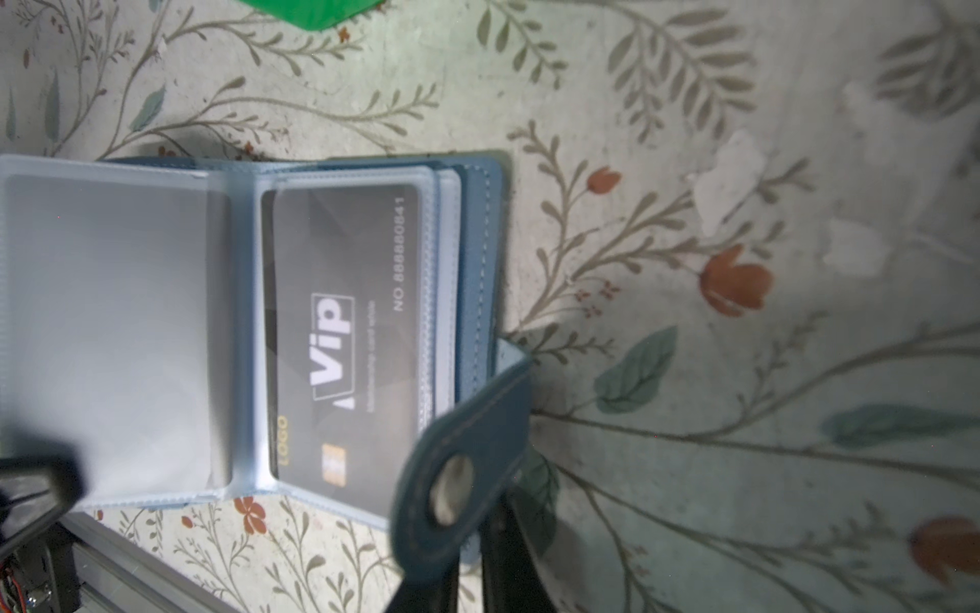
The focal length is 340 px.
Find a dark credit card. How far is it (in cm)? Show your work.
Location: (338, 235)
Endpoints: (339, 187), (349, 504)
Apparent size = √((349 − 339)² + (504 − 187)²) = 317 px
Physical size ≈ 8.5 cm
Distance = focal length × physical size / apparent size = 340 × 8.5 / 317 = 9.1 cm
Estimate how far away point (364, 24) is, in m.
0.093
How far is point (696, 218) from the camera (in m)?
0.070
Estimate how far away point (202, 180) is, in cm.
9.8
